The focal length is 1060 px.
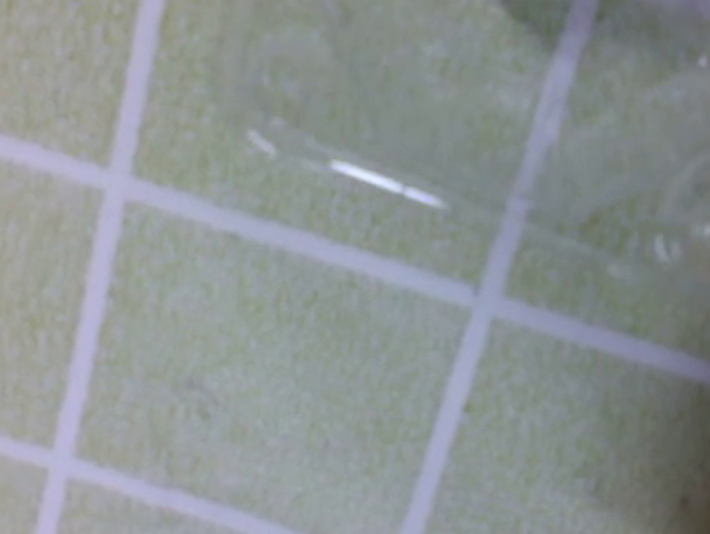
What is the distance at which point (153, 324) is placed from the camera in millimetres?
143

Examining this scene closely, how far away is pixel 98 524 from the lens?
0.151 m

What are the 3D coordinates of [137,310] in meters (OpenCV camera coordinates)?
(-0.029, 0.006, 0.143)

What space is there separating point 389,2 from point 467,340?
4.3 centimetres

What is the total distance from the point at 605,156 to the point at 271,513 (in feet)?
0.217

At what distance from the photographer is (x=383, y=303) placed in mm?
137

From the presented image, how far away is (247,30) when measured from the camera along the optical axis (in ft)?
0.432

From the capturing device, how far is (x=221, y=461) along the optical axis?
14.6 centimetres

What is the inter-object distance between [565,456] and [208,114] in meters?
0.063

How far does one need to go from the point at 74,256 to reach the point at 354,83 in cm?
4.3

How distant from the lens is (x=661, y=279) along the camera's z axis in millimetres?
130

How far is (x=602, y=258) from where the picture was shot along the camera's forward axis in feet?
0.429

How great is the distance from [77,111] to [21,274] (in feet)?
0.077

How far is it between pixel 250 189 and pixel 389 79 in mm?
22

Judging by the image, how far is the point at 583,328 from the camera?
0.437 ft

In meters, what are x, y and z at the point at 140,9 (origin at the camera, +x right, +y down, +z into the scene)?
(-0.025, -0.031, 0.133)

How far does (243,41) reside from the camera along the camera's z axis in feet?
0.433

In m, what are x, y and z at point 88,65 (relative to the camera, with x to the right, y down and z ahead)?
(-0.032, -0.024, 0.136)
